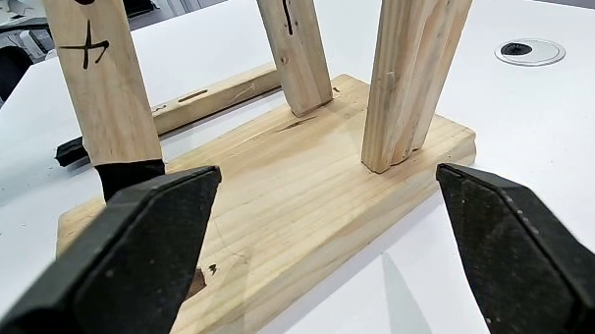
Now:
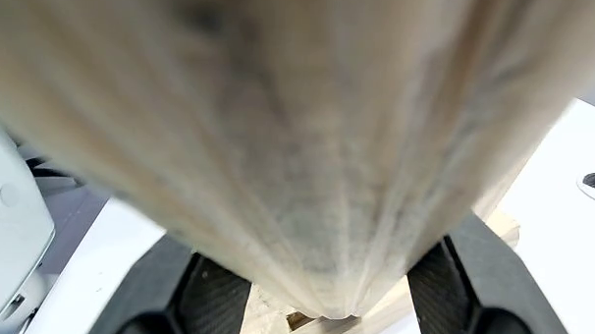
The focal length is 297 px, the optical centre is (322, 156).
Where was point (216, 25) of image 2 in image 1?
out of view
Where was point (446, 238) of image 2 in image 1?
on the gripper
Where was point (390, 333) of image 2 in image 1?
[340, 273]
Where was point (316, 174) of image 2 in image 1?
out of view
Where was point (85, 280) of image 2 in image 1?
out of view
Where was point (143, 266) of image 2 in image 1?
on the gripper
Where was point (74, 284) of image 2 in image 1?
out of view
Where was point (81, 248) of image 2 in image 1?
out of view
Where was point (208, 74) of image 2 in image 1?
out of view
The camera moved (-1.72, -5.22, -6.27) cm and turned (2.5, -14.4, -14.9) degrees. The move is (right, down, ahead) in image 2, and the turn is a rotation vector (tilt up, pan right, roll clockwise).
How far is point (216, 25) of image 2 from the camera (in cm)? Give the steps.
Match in image 1: out of view, so can't triangulate
Depth by eye ≈ 3.3 cm
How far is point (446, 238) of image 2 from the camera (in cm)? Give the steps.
Match in image 1: it moves with the camera, so can't triangulate
Depth by eye ≈ 6.5 cm
